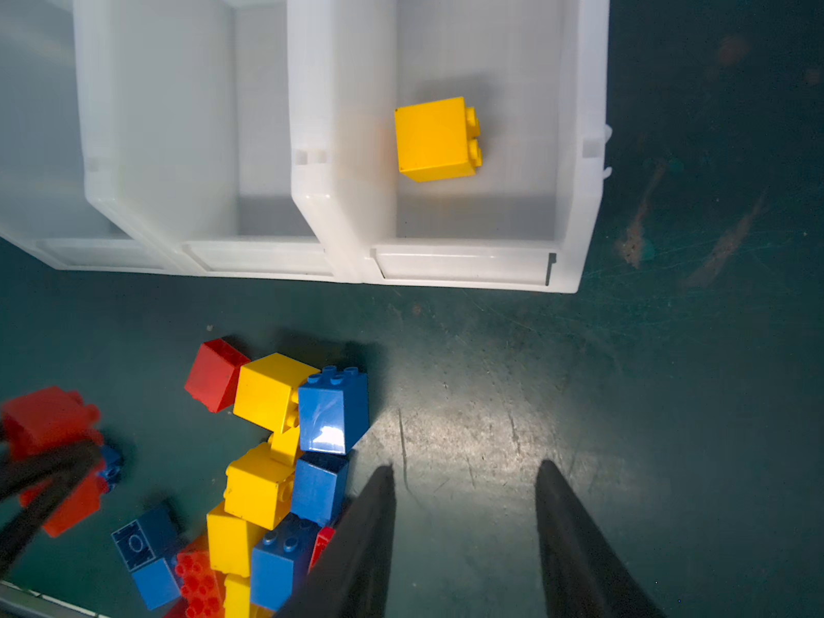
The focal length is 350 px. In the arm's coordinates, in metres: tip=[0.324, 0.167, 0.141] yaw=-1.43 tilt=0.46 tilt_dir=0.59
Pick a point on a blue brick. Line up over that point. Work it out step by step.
Blue brick: at (320, 470)
Spot straight below the gripper: (496, 361)
Error right in the image ≈ -0.119 m
Error up in the image ≈ -0.073 m
Image right, in the arm's axes = (cos(yaw), sin(yaw)) = (cos(-1.43), sin(-1.43)) = (0.140, -0.990)
Image up, in the arm's axes = (-sin(yaw), cos(yaw)) = (0.990, 0.140)
Move = error right × image right + error up × image up = -0.119 × (0.140, -0.990) + (-0.073) × (0.990, 0.140) = (-0.089, 0.108) m
New position = tip + move = (0.324, 0.167) + (-0.089, 0.108) = (0.235, 0.275) m
Distance to move = √((-0.089)² + 0.108²) = 0.140 m
Lined up to begin with (within 0.02 m)? 0.140 ≥ 0.02, so no
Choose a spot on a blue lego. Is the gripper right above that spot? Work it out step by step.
Blue lego: at (333, 406)
Spot straight below the gripper: (496, 361)
Error right in the image ≈ -0.097 m
Error up in the image ≈ -0.023 m
Image right, in the arm's axes = (cos(yaw), sin(yaw)) = (cos(-1.43), sin(-1.43)) = (0.140, -0.990)
Image up, in the arm's axes = (-sin(yaw), cos(yaw)) = (0.990, 0.140)
Move = error right × image right + error up × image up = -0.097 × (0.140, -0.990) + (-0.023) × (0.990, 0.140) = (-0.036, 0.093) m
New position = tip + move = (0.324, 0.167) + (-0.036, 0.093) = (0.288, 0.260) m
Distance to move = √((-0.036)² + 0.093²) = 0.100 m
Lined up (within 0.02 m)? 0.100 ≥ 0.02, so no
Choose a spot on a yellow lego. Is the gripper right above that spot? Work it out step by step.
Yellow lego: at (272, 378)
Spot straight below the gripper: (496, 361)
Error right in the image ≈ -0.141 m
Error up in the image ≈ -0.009 m
Image right, in the arm's axes = (cos(yaw), sin(yaw)) = (cos(-1.43), sin(-1.43)) = (0.140, -0.990)
Image up, in the arm's axes = (-sin(yaw), cos(yaw)) = (0.990, 0.140)
Move = error right × image right + error up × image up = -0.141 × (0.140, -0.990) + (-0.009) × (0.990, 0.140) = (-0.029, 0.138) m
New position = tip + move = (0.324, 0.167) + (-0.029, 0.138) = (0.295, 0.305) m
Distance to move = √((-0.029)² + 0.138²) = 0.141 m
Lined up (within 0.02 m)? 0.141 ≥ 0.02, so no
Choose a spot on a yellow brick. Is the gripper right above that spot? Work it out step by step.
Yellow brick: at (234, 535)
Spot straight below the gripper: (496, 361)
Error right in the image ≈ -0.177 m
Error up in the image ≈ -0.114 m
Image right, in the arm's axes = (cos(yaw), sin(yaw)) = (cos(-1.43), sin(-1.43)) = (0.140, -0.990)
Image up, in the arm's axes = (-sin(yaw), cos(yaw)) = (0.990, 0.140)
Move = error right × image right + error up × image up = -0.177 × (0.140, -0.990) + (-0.114) × (0.990, 0.140) = (-0.138, 0.159) m
New position = tip + move = (0.324, 0.167) + (-0.138, 0.159) = (0.186, 0.326) m
Distance to move = √((-0.138)² + 0.159²) = 0.211 m
Lined up (within 0.02 m)? 0.211 ≥ 0.02, so no
